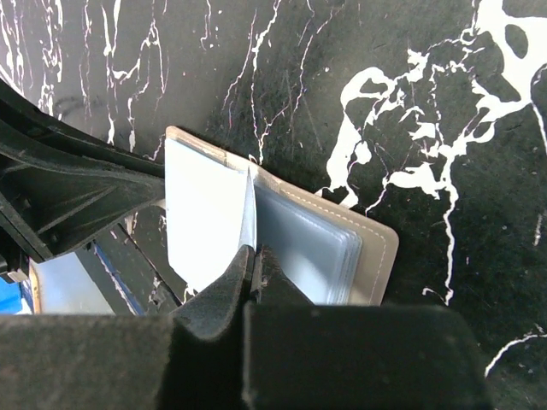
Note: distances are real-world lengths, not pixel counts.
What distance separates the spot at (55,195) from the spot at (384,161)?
~0.173 meters

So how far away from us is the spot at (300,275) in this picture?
~0.171 meters

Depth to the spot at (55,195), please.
~0.202 meters

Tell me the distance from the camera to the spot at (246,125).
~0.186 meters

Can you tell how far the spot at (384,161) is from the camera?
~0.139 meters

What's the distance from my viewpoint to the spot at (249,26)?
~0.169 meters

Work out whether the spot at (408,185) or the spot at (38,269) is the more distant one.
The spot at (38,269)

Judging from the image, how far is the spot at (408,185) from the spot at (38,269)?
~0.690 meters

